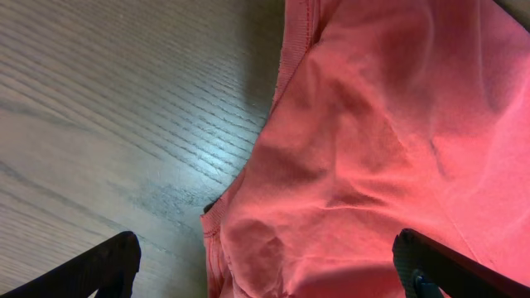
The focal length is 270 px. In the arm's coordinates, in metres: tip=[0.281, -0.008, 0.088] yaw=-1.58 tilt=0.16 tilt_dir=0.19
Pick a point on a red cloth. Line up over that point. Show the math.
Red cloth: at (391, 152)
Spot straight below the gripper: (269, 163)
Offset right in the picture ≈ 0.075 m
Offset up in the picture ≈ 0.011 m
Picture right, in the arm's axes = (cos(yaw), sin(yaw)) = (cos(-1.58), sin(-1.58)) = (-0.009, -1.000)
Picture up, in the arm's axes = (-sin(yaw), cos(yaw)) = (1.000, -0.009)
Move = offset right × picture right + offset up × picture up = 0.075 × (-0.009, -1.000) + 0.011 × (1.000, -0.009) = (0.010, -0.075) m
Target = tip + move = (0.281, -0.008) + (0.010, -0.075) = (0.291, -0.083) m
Distance to move = √(0.010² + (-0.075)²) = 0.076 m
Lined up before the move (within 0.02 m)? 0.076 ≥ 0.02, so no
